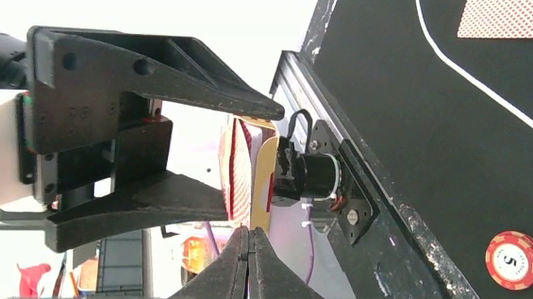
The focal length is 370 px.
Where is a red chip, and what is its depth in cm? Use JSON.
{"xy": [515, 259], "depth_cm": 26.9}
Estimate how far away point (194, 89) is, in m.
0.19
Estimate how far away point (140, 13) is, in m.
0.61
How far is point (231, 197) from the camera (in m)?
0.21
